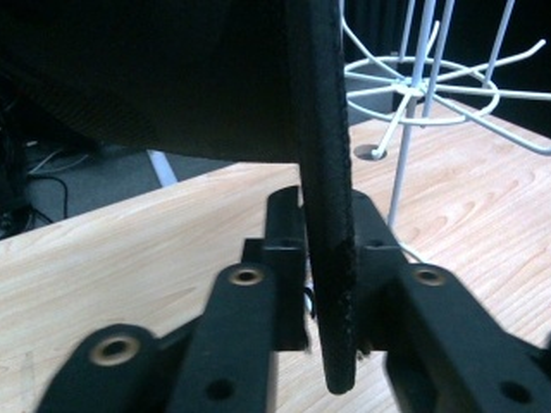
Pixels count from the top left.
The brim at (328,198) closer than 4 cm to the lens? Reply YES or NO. NO
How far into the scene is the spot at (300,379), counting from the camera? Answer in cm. approx. 29.7 cm
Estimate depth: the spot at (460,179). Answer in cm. approx. 49.4 cm
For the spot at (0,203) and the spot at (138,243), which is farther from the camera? the spot at (0,203)
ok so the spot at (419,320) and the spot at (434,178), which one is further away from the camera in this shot the spot at (434,178)
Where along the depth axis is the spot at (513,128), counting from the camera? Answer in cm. approx. 59.7 cm
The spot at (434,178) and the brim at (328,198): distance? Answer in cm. approx. 48.0 cm
